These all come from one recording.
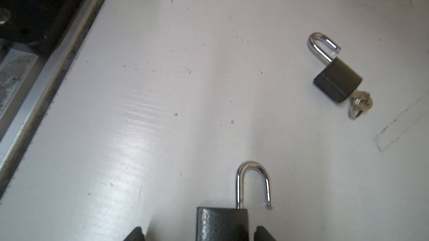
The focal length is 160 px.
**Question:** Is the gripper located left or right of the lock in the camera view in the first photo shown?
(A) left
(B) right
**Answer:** A

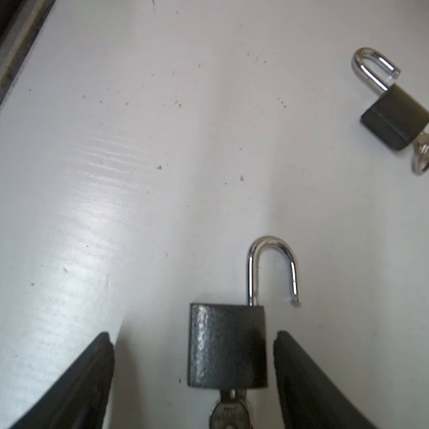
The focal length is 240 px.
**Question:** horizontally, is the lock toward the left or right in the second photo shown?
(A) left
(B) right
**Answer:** B

